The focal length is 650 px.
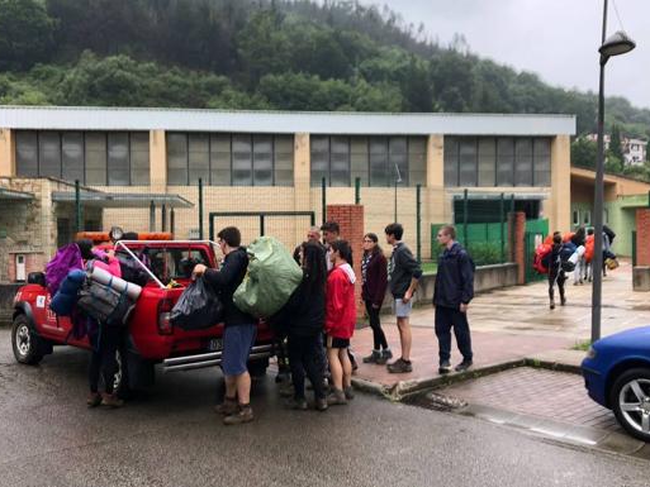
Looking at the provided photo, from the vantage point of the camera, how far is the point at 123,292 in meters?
6.26

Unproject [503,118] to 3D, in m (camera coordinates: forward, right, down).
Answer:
(40.70, 11.16, -7.84)

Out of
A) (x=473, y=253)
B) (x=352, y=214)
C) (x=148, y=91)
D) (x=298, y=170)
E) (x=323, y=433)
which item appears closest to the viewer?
(x=323, y=433)

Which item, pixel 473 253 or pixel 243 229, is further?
pixel 243 229

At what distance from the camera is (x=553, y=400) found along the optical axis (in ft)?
22.3

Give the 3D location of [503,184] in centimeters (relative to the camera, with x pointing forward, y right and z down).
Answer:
(4108, 1126, -376)

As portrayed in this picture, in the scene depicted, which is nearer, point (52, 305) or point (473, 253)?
point (52, 305)

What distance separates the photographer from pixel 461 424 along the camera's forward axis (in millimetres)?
6095

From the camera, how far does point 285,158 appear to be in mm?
39422

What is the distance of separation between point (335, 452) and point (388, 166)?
36.0m

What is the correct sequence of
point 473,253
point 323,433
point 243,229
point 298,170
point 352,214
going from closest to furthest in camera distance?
point 323,433 < point 352,214 < point 473,253 < point 243,229 < point 298,170

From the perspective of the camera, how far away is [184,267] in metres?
8.32

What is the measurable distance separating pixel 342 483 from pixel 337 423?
152 centimetres

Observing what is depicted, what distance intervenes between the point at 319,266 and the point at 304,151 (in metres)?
33.2

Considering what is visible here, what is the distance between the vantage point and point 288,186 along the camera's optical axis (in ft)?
128

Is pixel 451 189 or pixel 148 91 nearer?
pixel 451 189

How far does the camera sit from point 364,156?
132 feet

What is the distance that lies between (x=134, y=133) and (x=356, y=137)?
13189 millimetres

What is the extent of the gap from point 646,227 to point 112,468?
15.3 metres

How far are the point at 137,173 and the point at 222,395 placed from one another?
32.1 m

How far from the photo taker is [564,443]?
553 cm

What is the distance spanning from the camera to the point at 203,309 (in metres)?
5.92

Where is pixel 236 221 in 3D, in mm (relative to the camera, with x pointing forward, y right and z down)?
(26632, -3637, -884)
